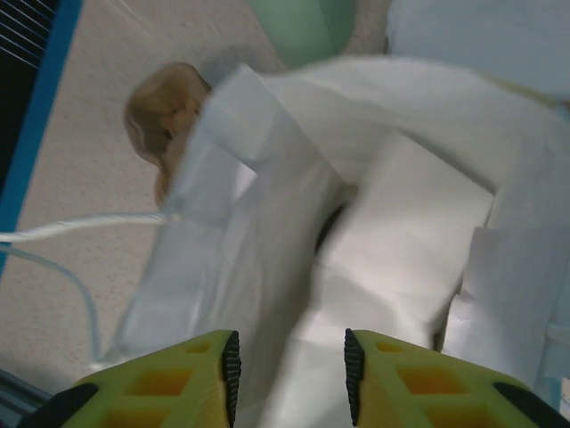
Give the depth of pixel column 285, row 291 relative to the camera. I need it in centimeters. Digits only. 27.2
Give the depth of pixel column 50, row 206 relative to the camera. I need it in centimeters. Digits only. 54.7
Give the depth of pixel column 272, row 91 relative to the camera. I need it in centimeters. Digits only. 14.6
Give the depth of pixel column 501, row 34 relative to the camera. I need it in centimeters. Digits only. 31.8
